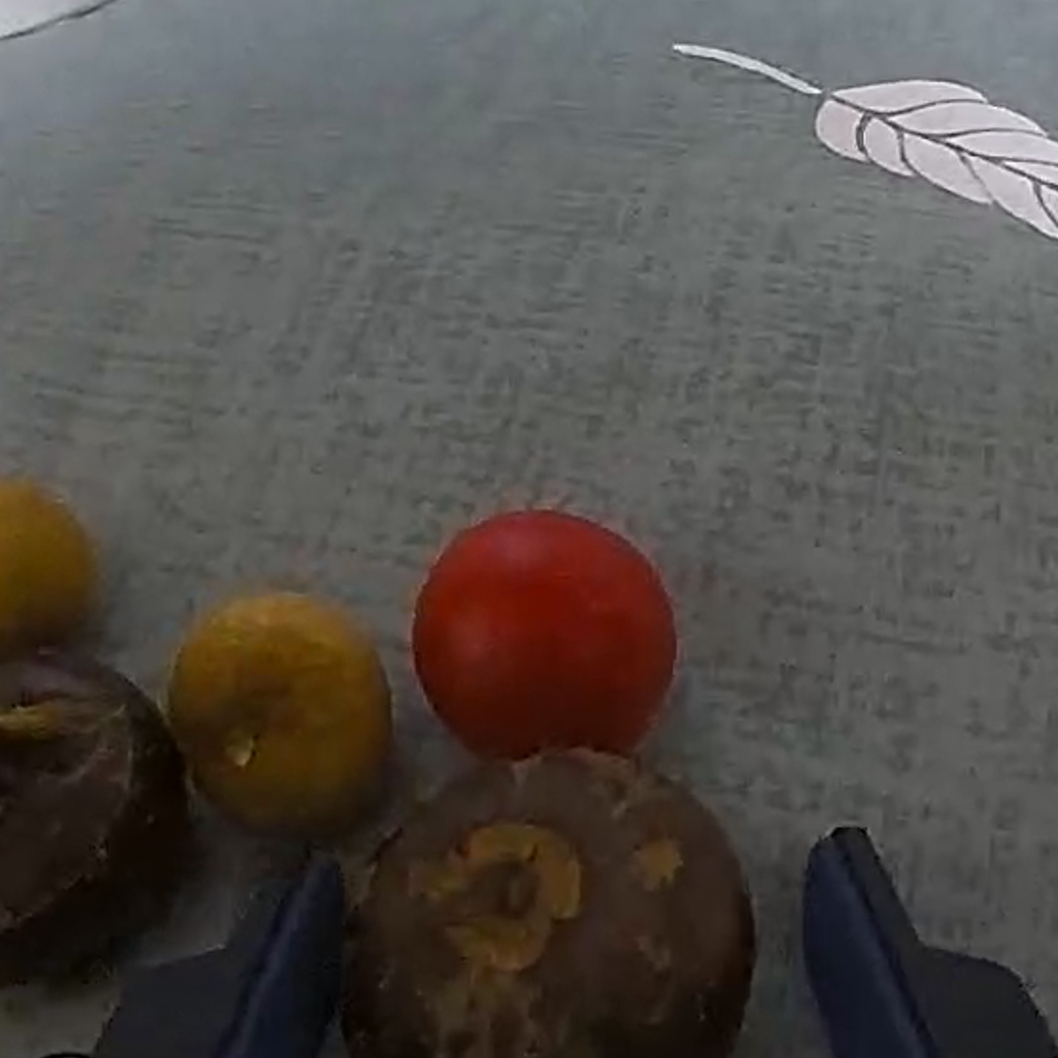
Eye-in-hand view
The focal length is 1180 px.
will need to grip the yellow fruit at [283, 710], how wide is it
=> 25 mm
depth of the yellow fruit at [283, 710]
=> 124 mm
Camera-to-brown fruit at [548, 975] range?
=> 99 mm
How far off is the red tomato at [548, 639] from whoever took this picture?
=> 124 mm
